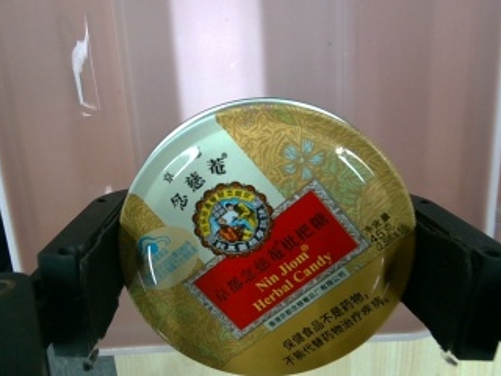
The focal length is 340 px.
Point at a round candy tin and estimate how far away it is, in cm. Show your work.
Location: (266, 235)
Endpoints: (165, 139), (366, 339)
Apparent span = sqrt((366 - 165)^2 + (339 - 139)^2) = 284 px
Real span: about 6.3 cm
Distance = focal length * real span / apparent span = 340 * 6.3 / 284 = 7.5 cm
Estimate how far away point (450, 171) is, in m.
0.231
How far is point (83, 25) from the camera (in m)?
0.213
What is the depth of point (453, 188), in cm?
23.4
